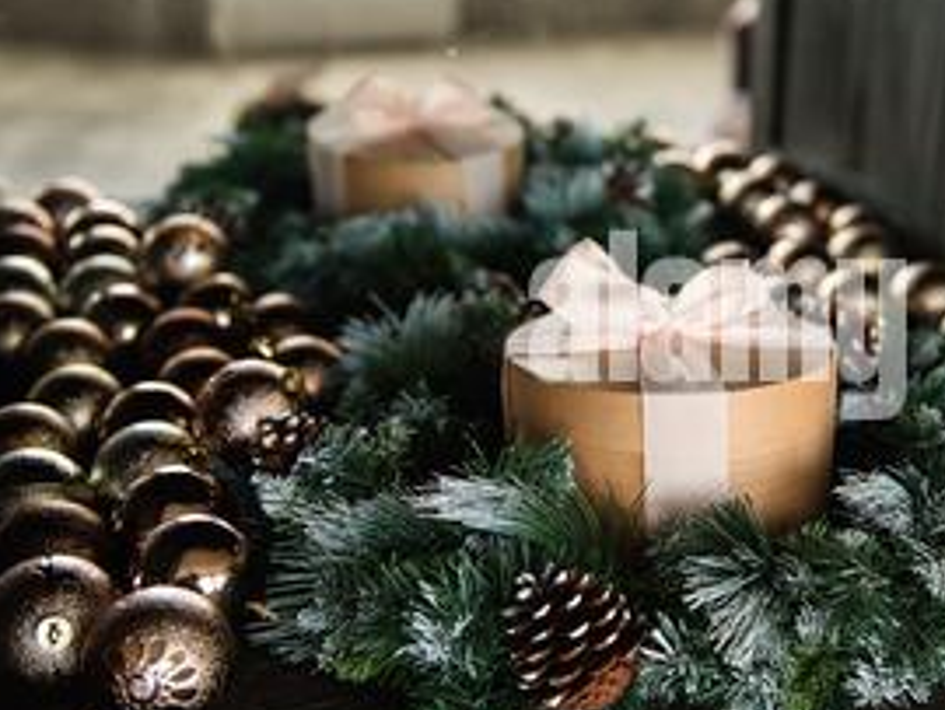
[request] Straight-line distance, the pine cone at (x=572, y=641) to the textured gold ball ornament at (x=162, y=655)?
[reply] 168 mm
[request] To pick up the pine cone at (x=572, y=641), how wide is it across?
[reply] 52 mm
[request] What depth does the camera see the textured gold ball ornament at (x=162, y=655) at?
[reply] 997 mm
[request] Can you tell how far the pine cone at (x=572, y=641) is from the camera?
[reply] 984 mm
